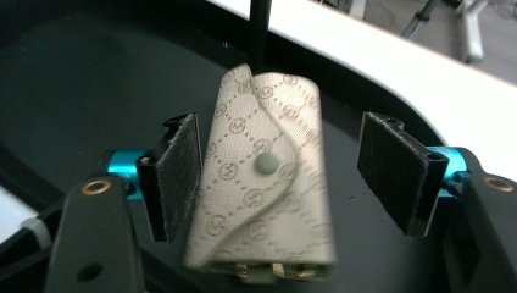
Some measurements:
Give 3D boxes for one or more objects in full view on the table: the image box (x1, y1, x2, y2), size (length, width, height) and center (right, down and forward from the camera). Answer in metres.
beige patterned wallet: [185, 65, 335, 283], [0.101, 0.057, 0.036], [0.001, 0.011, 0.133] m

